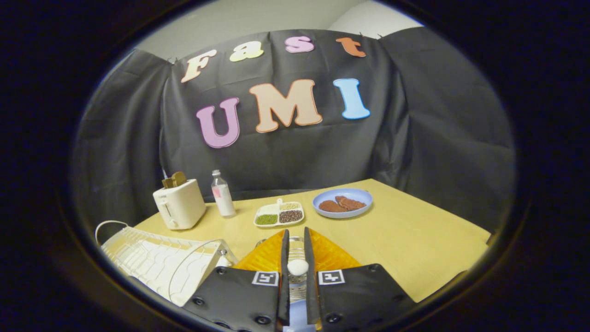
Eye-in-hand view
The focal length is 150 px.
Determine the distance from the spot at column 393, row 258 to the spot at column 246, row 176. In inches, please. 33.0 inches
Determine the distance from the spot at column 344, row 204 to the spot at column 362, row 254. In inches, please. 9.3 inches
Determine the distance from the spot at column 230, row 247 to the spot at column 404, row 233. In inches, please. 17.0 inches
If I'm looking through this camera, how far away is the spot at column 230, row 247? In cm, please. 31.1 centimeters
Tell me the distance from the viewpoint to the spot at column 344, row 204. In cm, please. 46.5 centimeters
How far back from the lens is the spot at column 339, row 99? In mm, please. 761 millimeters
